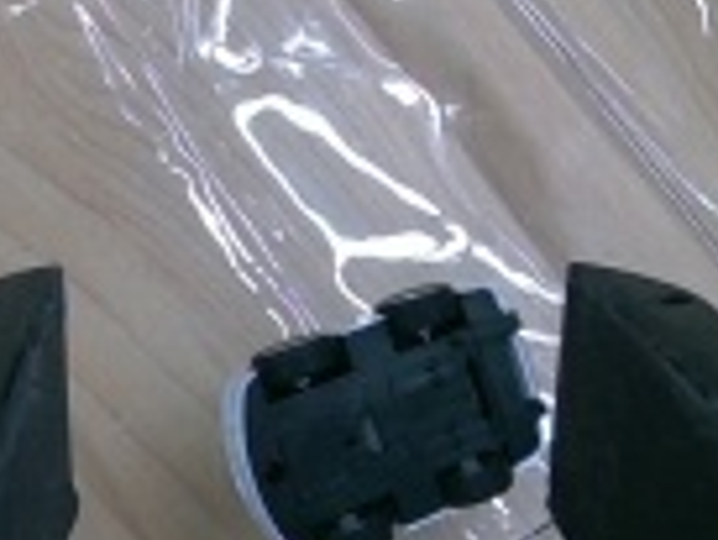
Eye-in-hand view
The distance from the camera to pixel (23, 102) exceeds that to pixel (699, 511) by 18.0 cm.
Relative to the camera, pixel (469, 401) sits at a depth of 22.4 cm.
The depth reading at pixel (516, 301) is 27.8 cm.
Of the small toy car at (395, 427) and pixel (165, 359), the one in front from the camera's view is the small toy car at (395, 427).
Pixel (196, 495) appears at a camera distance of 24.9 cm.
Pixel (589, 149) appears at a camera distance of 29.3 cm.
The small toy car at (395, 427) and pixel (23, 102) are 11.7 cm apart.
